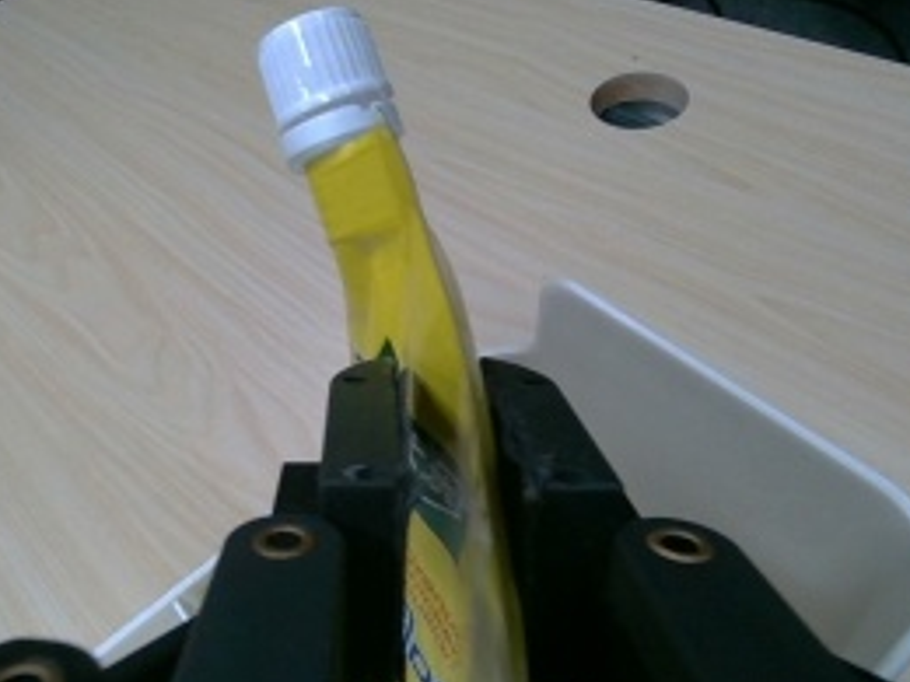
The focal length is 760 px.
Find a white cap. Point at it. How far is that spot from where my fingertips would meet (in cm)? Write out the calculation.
Where the fingertips would meet: pixel (419, 407), depth ≈ 11.2 cm
White cap: pixel (327, 82), depth ≈ 10.0 cm
Ahead = object depth - fingertip depth = 10.0 - 11.2 = -1.2 cm
Right of the fingertips ≈ -1.3 cm
Down from the fingertips ≈ -4.4 cm
Straight-line distance = √(ahead² + right² + down²) = √((-1.2)² + (-1.3)² + (-4.4)²) = 4.7 cm
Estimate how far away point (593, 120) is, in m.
0.398
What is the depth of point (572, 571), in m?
0.074
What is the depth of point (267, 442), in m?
0.324
